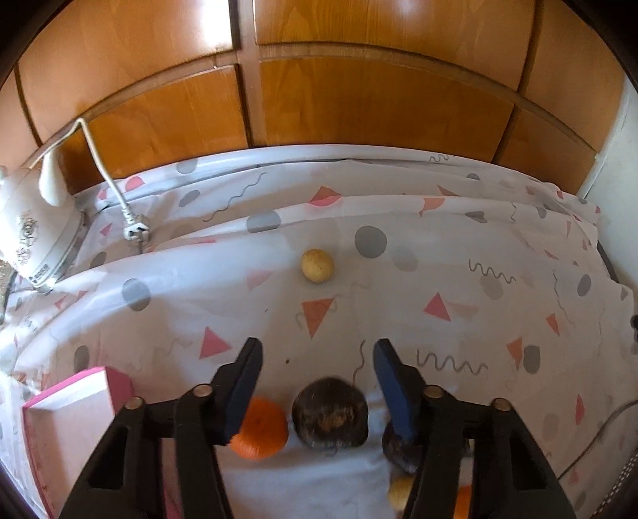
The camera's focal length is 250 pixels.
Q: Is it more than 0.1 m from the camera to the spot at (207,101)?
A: Yes.
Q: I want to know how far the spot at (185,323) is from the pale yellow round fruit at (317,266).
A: Looks like 0.117 m.
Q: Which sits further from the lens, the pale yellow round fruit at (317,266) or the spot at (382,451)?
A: The pale yellow round fruit at (317,266) sits farther back.
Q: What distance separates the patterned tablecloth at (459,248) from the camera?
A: I'd say 0.224 m.
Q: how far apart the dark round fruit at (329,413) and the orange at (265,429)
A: About 0.037 m, straight-line.
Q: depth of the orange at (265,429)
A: About 0.113 m from the camera.
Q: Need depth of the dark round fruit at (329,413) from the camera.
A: The depth is 0.125 m.
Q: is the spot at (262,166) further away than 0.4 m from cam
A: No.
